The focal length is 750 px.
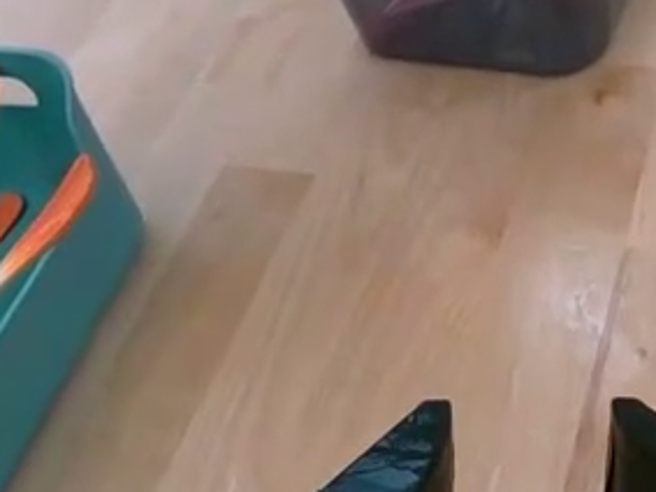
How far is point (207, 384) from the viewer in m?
0.294

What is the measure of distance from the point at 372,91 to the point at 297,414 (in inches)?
6.57

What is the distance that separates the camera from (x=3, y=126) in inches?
14.24

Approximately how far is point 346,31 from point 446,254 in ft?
0.526

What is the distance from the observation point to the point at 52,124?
0.345m

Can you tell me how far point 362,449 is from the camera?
0.256 metres

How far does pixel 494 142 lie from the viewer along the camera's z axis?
32.2 centimetres

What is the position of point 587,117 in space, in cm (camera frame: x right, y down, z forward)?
(11.1, -5.5, 31.4)

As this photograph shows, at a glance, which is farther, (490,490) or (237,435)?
(237,435)

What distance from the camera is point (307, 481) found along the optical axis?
0.256 meters

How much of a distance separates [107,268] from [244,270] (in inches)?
2.14

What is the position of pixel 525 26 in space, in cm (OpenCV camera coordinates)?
(8.5, -9.3, 32.0)

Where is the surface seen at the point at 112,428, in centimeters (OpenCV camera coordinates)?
(-8.0, 7.0, 29.6)

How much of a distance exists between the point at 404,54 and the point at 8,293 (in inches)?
8.08

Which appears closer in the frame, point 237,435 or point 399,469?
point 399,469

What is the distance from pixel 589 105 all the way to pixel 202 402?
0.661 ft

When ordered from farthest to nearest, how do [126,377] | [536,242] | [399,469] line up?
[126,377] → [536,242] → [399,469]

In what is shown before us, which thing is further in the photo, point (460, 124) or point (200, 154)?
point (200, 154)

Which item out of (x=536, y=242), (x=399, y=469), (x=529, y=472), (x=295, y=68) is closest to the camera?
(x=399, y=469)

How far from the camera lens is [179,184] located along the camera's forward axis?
1.212ft

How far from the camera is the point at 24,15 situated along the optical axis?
1.675ft

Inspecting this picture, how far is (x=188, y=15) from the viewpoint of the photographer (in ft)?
1.494

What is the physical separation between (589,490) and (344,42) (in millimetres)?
261
